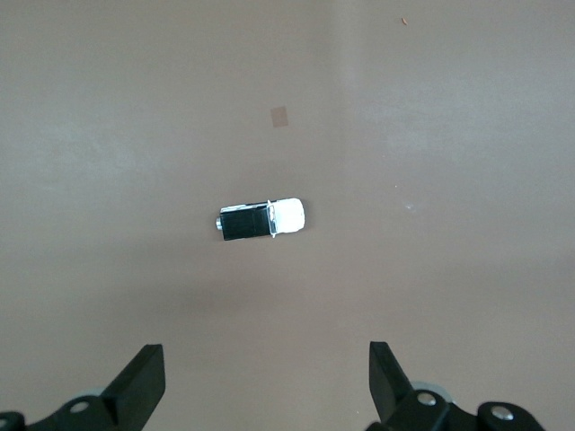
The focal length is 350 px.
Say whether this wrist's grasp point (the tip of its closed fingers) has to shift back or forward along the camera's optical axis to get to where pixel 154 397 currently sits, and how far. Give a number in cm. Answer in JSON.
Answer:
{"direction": "back", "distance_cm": 2.4}

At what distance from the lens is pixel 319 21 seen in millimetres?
511

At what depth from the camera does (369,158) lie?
535 mm

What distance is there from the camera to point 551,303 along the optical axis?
554 mm

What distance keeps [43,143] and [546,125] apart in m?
0.78

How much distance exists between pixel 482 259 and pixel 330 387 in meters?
0.33

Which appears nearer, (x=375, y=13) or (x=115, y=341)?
(x=375, y=13)

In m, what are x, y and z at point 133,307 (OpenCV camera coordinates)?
(-0.263, 0.148, 0.581)

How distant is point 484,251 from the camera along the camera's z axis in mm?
547

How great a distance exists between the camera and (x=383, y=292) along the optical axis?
56.2 cm

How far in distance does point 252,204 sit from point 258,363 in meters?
0.27

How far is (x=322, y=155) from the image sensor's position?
0.54 m

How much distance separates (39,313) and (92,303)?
3.80 inches

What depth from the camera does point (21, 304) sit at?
0.59 meters

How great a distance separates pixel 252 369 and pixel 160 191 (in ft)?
1.09

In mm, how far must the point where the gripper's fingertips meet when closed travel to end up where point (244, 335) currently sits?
442

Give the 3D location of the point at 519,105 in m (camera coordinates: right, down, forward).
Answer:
(0.343, -0.171, 0.516)

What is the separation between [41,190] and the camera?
56.0 cm

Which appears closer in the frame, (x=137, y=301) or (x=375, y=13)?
(x=375, y=13)

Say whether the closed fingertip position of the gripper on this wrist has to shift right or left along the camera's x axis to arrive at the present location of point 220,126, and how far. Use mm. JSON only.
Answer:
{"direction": "left", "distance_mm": 97}

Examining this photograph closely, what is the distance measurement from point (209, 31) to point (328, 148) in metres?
0.25

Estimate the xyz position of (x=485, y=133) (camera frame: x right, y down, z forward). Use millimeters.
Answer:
(296, -130, 523)

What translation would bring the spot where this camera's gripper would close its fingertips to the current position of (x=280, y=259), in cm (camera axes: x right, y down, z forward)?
(-0.5, 0.2, 39.8)

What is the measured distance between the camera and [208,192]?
0.55m
